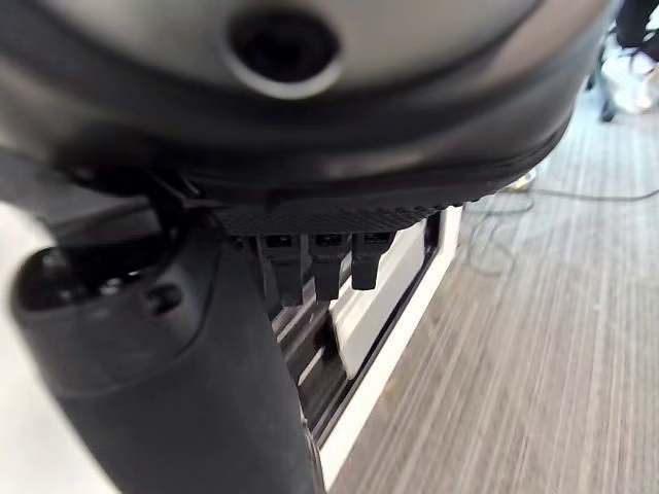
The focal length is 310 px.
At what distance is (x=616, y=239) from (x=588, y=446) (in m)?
0.567

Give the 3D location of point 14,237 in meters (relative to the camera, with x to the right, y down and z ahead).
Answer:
(-0.132, -0.009, 0.131)

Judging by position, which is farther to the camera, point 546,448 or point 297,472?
point 546,448

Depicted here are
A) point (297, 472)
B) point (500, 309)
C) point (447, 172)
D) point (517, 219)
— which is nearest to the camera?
point (447, 172)

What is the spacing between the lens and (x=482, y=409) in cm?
56.1

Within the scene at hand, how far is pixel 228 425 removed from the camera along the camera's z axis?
6.7 centimetres

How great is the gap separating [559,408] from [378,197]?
0.688 m

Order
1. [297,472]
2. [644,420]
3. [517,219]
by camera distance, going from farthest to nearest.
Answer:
[517,219], [644,420], [297,472]

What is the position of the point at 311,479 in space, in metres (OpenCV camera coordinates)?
(-0.005, 0.073, 0.102)

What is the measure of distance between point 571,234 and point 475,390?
0.552 m

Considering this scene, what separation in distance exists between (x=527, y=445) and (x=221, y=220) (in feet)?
2.166

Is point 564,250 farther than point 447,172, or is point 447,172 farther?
point 564,250

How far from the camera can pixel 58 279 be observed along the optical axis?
0.162 feet

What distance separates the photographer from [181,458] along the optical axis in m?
0.062

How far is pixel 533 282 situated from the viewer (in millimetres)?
748

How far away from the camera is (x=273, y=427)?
0.257 feet

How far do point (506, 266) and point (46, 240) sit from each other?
87.1 cm

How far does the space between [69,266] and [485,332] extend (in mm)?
739

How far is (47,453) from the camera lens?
138mm

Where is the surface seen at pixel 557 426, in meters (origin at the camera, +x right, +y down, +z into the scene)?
(0.393, 0.290, 0.531)

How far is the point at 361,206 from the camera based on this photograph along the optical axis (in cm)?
7.1

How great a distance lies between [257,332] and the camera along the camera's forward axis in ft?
0.233
